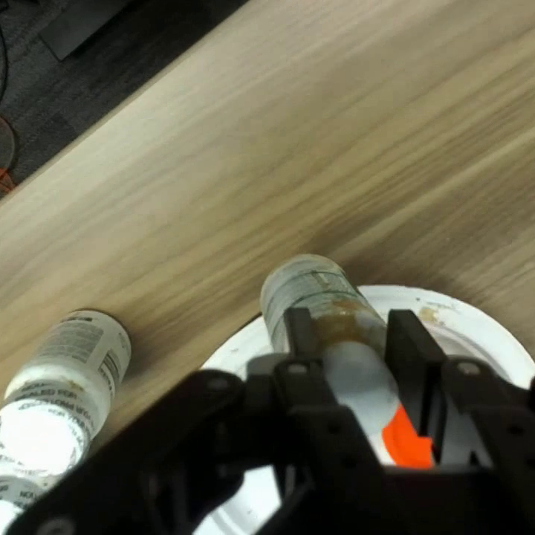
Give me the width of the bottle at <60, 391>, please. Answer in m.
roughly 0.043 m
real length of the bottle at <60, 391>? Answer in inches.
My estimate is 3.4 in.
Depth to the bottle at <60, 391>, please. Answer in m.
Around 0.233 m.
